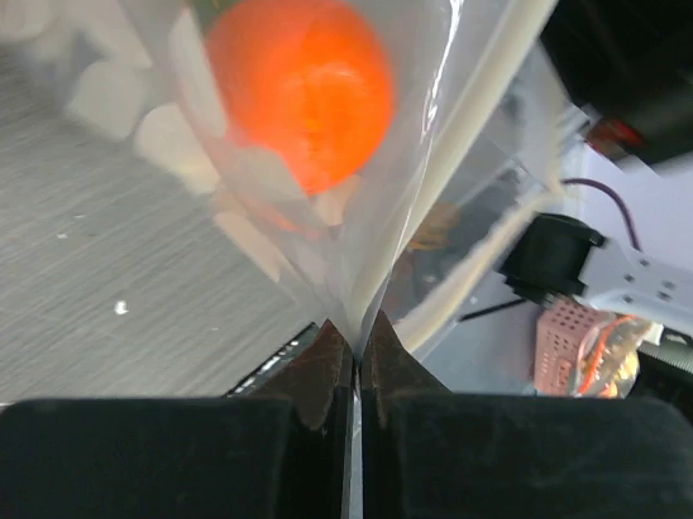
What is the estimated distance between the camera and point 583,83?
154mm

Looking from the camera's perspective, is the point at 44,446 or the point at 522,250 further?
the point at 522,250

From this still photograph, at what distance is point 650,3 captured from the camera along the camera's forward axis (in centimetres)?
12.6

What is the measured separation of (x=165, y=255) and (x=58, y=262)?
0.059 metres

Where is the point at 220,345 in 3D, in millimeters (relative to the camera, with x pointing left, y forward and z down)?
(92, 365, 63)

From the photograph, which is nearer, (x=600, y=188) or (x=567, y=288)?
(x=567, y=288)

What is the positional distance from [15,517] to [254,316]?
0.353 m

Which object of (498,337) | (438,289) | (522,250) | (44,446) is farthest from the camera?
(498,337)

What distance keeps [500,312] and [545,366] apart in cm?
21.8

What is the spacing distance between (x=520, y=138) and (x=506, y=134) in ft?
0.122

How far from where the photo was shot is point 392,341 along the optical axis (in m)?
0.108

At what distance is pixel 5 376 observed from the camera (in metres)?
0.267

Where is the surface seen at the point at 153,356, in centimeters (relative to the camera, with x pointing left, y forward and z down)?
(12.6, 32.8, 6.4)

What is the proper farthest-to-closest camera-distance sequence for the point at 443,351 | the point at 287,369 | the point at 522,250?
the point at 443,351 > the point at 522,250 > the point at 287,369

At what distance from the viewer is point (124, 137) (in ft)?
0.875

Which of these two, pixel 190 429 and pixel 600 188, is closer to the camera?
pixel 190 429

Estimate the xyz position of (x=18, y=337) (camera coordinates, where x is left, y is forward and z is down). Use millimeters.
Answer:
(173, 265, 41)

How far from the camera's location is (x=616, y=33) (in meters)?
0.135

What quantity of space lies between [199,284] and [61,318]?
3.29 inches

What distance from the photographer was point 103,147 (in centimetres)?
26.1

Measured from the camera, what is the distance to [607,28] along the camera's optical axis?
0.447ft

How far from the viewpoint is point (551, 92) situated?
578mm

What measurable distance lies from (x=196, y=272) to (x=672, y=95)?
0.279 metres
